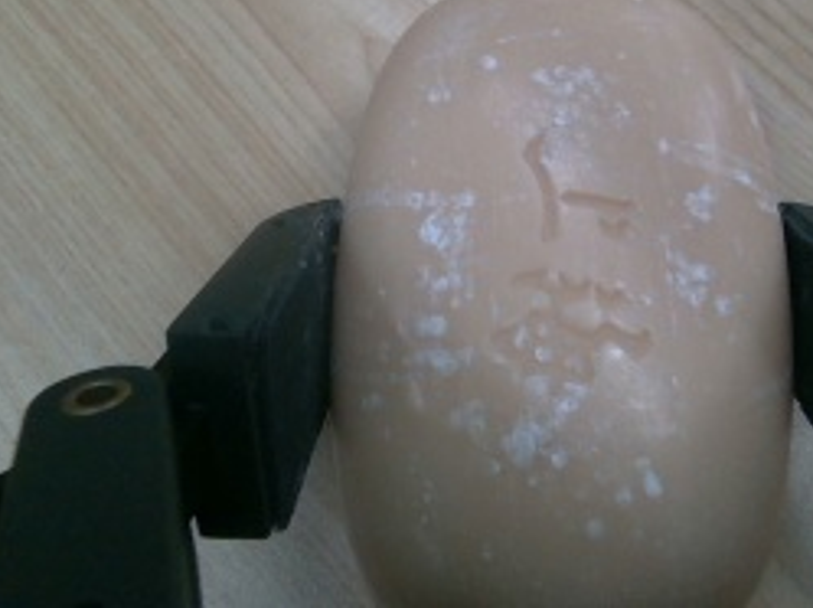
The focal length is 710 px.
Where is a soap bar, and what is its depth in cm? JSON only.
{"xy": [563, 331], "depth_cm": 6.9}
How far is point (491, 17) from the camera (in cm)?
8.4
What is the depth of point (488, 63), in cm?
8.0
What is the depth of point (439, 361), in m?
0.070
